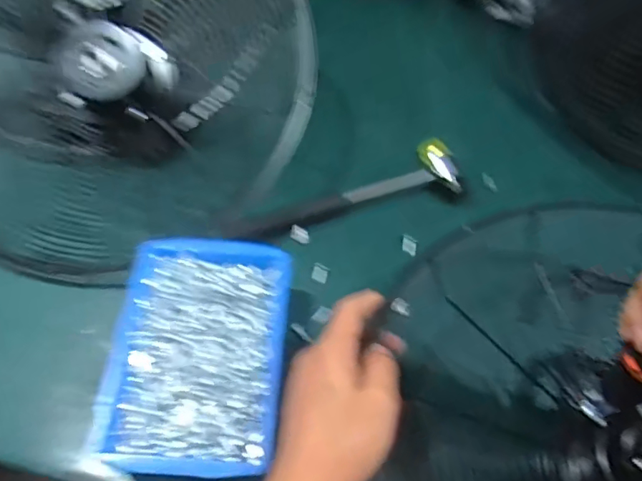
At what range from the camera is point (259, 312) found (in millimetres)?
479

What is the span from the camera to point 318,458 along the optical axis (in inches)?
12.61

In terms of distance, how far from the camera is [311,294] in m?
0.528

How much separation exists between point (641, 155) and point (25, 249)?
28.03 inches

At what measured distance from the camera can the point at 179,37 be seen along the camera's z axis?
2.073 feet

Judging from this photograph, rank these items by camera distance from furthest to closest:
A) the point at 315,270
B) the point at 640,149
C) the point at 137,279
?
the point at 640,149 > the point at 315,270 > the point at 137,279

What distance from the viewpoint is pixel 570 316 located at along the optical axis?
48.4 centimetres

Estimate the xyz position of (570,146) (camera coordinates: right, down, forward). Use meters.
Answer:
(0.337, -0.127, 0.710)

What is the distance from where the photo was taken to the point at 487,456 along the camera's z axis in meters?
0.411

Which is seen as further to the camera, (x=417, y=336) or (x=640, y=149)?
(x=640, y=149)

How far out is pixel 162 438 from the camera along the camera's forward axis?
0.412 meters

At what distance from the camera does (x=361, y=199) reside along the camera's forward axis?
595mm

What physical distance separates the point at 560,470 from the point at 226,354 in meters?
0.282

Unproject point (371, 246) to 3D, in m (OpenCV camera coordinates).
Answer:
(0.055, 0.006, 0.567)

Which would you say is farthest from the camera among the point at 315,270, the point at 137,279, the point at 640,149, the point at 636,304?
the point at 640,149

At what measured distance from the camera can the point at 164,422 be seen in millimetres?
421

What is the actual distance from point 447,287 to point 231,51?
378 millimetres

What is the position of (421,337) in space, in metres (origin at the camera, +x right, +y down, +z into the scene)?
(0.097, 0.095, 0.510)

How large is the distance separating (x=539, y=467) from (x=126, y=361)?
1.118ft

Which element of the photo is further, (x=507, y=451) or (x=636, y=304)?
(x=507, y=451)

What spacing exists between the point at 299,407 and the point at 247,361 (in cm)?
10.1

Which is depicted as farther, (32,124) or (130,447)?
(32,124)

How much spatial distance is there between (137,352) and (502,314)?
346mm
